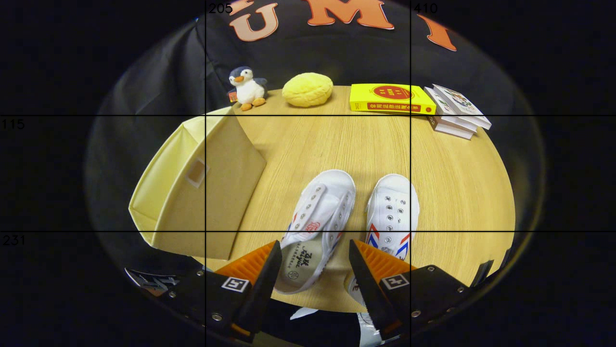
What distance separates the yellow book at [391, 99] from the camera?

About 35.8 cm

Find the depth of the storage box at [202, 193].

About 18.6 cm

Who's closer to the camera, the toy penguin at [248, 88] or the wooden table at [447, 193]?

The wooden table

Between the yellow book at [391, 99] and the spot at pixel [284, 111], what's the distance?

About 35.0 cm

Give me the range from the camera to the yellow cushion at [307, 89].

About 39.7 cm

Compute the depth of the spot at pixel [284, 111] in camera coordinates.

About 48.9 cm

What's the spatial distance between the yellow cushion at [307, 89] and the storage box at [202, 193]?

About 41.5 cm

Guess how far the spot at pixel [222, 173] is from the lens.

About 22.1 cm

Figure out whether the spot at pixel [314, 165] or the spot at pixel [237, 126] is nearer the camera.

The spot at pixel [237, 126]

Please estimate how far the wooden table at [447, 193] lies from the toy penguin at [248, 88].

About 73.1 cm

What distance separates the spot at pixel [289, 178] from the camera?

About 32.8 cm

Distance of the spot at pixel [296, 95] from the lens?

About 41.2 cm

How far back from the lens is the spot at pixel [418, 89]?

About 36.6 cm

